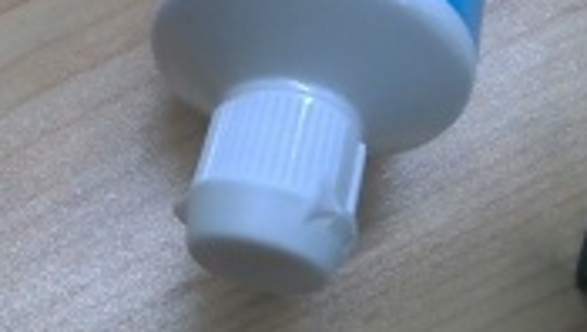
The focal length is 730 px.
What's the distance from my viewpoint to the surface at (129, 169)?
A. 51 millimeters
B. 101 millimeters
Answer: B
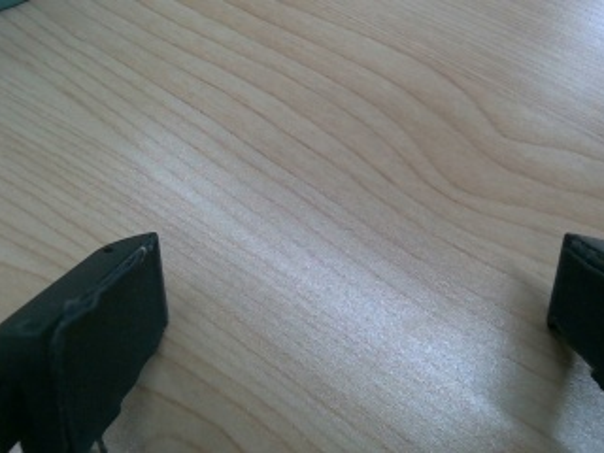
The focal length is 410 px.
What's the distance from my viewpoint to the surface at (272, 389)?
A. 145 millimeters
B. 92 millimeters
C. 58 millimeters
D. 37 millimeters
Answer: B
